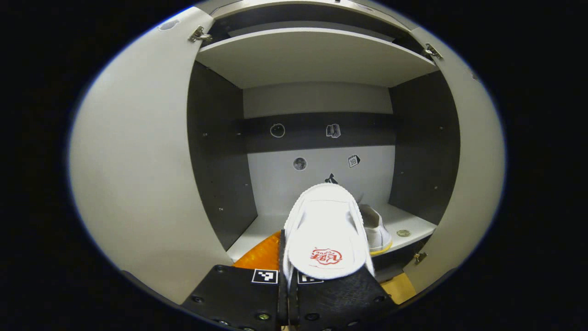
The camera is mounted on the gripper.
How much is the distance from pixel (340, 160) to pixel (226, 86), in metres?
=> 0.383 m
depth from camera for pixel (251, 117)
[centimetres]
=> 38.4 cm
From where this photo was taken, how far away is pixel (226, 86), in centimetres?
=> 28.1 cm
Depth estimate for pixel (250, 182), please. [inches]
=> 16.8 in
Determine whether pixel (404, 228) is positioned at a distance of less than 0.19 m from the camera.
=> no
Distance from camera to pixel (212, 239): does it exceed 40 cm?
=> no
